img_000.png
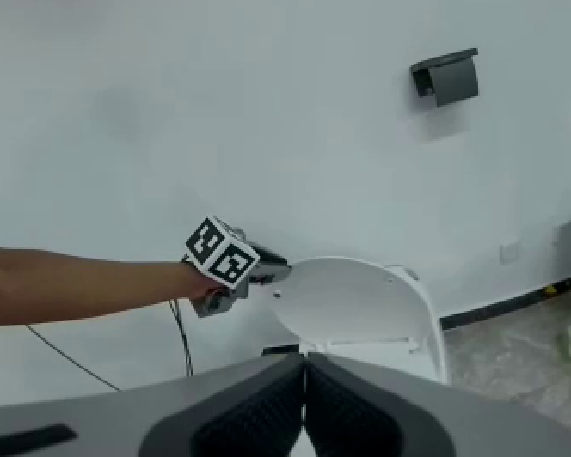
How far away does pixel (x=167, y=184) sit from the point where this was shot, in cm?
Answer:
99.8 centimeters.
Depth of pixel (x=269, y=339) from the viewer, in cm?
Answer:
130.4 centimeters.
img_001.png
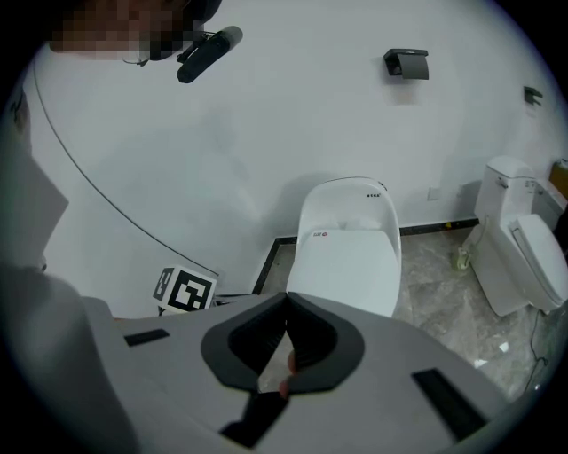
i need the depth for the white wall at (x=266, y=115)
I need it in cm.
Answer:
58.5 centimeters.
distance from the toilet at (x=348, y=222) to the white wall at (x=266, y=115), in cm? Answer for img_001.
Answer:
67.6 centimeters.
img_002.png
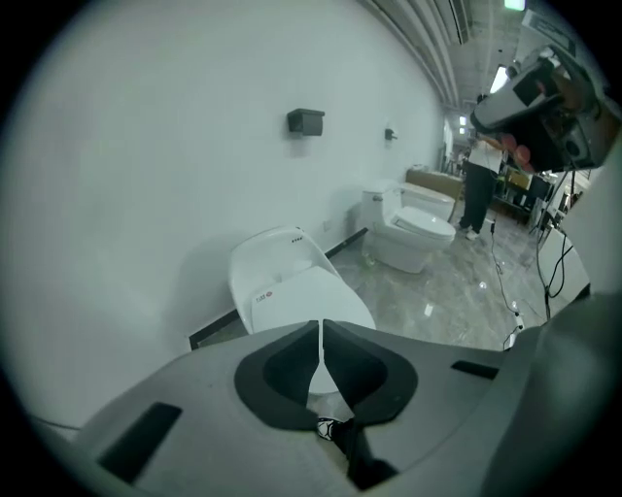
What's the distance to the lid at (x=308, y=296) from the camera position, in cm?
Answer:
50.9 centimeters.
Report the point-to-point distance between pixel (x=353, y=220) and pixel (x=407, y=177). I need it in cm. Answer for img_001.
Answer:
47.6 centimeters.
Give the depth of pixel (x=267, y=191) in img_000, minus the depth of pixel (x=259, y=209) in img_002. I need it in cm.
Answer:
18.8 centimeters.
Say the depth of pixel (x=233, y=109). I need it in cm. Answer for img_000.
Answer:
81.7 centimeters.
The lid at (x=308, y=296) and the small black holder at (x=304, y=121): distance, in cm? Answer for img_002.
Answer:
78.9 centimeters.
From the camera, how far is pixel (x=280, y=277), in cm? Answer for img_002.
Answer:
59.7 centimeters.
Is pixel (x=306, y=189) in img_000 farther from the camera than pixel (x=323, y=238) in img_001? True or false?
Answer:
True.
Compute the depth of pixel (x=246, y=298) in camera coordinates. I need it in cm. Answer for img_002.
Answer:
49.4 centimeters.
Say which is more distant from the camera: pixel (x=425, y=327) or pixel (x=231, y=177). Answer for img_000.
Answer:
Pixel (x=231, y=177).
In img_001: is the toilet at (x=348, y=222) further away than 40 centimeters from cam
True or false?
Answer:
True.
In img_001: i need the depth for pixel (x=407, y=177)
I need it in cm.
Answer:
57.8 centimeters.
